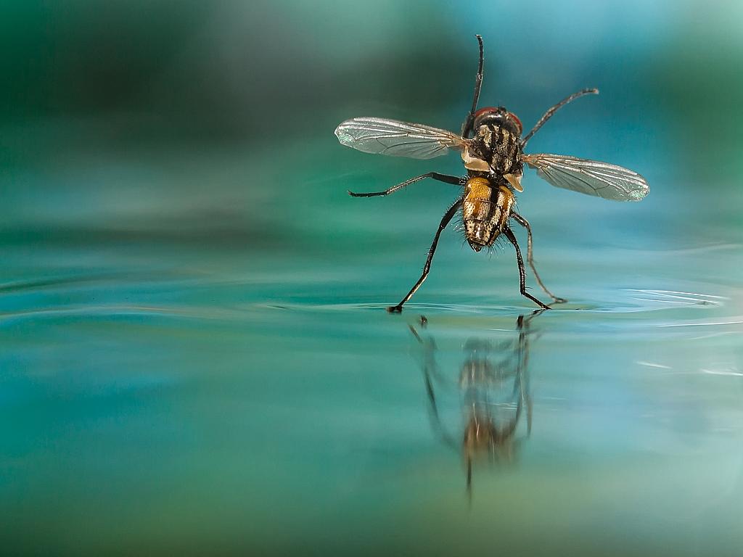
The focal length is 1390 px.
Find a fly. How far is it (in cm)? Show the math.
Location: (489, 173)
Opposite edges: (335, 133), (643, 197)
Size in pixels = √((643 - 335)² + (197 - 133)²) = 315 px
True size ≈ 1.4 cm
Depth = focal length × true size / size in pixels = 1390 × 1.4 / 315 = 6.2 cm
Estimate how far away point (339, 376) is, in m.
0.049
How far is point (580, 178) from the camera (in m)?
0.064
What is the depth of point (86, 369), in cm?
5.1
